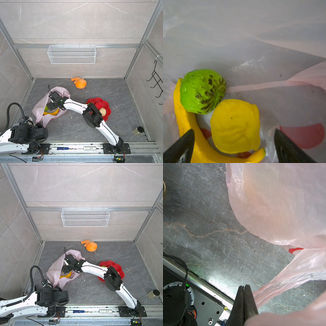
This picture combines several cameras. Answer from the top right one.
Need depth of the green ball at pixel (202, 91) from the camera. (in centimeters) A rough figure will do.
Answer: 13 cm
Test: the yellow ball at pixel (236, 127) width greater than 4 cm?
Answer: Yes
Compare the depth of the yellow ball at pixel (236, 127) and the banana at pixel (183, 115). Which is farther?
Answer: The banana
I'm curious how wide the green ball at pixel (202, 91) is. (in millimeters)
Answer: 69 mm
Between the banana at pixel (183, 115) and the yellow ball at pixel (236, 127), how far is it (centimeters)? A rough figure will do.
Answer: 9 cm
